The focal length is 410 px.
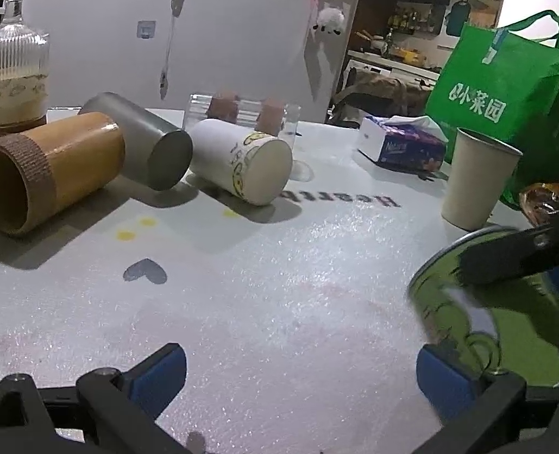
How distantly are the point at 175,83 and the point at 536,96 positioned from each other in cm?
103.7

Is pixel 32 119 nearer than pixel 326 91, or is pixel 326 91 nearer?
pixel 32 119

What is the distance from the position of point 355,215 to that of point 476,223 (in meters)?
0.154

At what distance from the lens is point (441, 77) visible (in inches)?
28.44

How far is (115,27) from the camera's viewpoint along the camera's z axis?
105.4 cm

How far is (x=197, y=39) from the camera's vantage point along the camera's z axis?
1.156 m

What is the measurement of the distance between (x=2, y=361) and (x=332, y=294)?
0.682 feet

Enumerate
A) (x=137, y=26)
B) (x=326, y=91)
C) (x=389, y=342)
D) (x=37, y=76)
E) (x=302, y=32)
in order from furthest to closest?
(x=326, y=91) → (x=302, y=32) → (x=137, y=26) → (x=37, y=76) → (x=389, y=342)

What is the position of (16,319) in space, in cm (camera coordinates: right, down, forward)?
(-14.7, 4.8, 18.6)

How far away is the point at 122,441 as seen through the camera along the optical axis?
65mm

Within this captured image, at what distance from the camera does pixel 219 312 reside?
0.232m

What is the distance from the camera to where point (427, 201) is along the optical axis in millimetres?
487

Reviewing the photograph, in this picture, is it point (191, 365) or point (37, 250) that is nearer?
point (191, 365)

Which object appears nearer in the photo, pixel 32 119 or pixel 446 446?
pixel 446 446

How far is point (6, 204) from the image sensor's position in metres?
0.254

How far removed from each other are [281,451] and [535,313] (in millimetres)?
117

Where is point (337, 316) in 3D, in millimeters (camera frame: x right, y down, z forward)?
(36, 56, 249)

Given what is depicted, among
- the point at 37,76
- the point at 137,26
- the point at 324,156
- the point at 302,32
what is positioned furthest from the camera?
the point at 302,32

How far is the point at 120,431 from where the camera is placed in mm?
68

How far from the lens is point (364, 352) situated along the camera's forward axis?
223 mm

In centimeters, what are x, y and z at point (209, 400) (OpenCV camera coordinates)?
(-3.3, 7.9, 17.3)

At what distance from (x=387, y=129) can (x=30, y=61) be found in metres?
0.477

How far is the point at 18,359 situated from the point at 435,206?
460 millimetres
